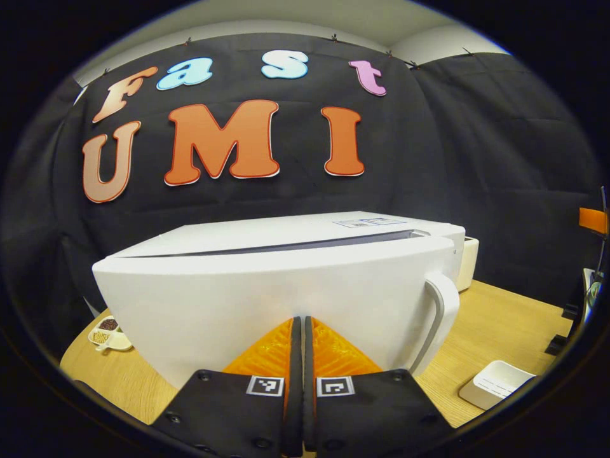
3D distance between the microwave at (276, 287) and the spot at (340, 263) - 4.5 centimeters.
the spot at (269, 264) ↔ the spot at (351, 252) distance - 5.7 centimeters.
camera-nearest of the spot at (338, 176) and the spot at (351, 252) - The spot at (351, 252).
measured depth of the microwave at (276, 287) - 12.6 centimeters.
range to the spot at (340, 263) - 13.0 centimeters.
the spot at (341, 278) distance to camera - 13.1 centimeters.
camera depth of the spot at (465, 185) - 66.1 centimeters.
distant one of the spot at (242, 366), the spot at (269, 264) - The spot at (269, 264).
